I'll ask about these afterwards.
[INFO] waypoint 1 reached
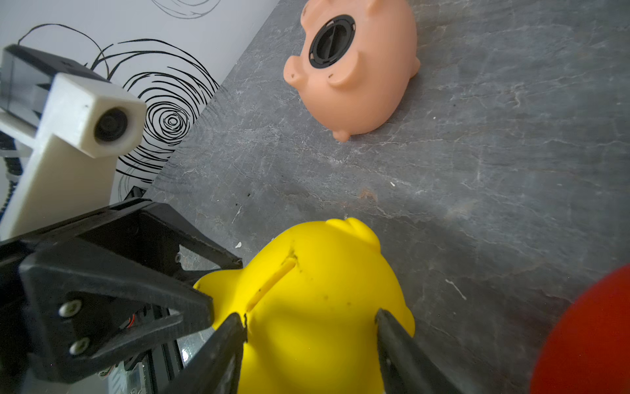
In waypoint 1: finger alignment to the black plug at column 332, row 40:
Right: 0.018 metres, then up: 0.114 metres
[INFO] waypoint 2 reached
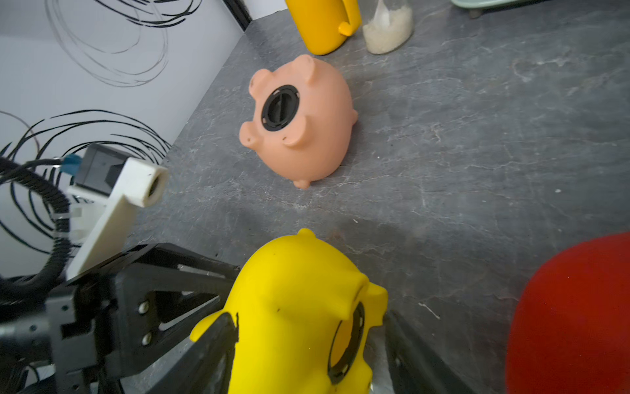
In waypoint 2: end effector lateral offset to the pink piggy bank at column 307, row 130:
Left: 0.002 metres
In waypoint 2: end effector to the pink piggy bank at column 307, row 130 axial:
0.118 metres
